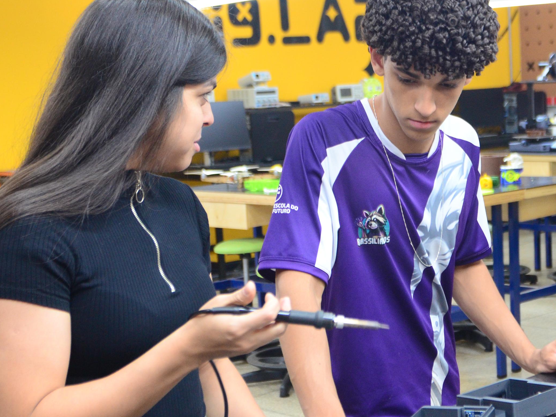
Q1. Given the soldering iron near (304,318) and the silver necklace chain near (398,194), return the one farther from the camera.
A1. silver necklace chain

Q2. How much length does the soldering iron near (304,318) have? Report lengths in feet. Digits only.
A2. 0.7

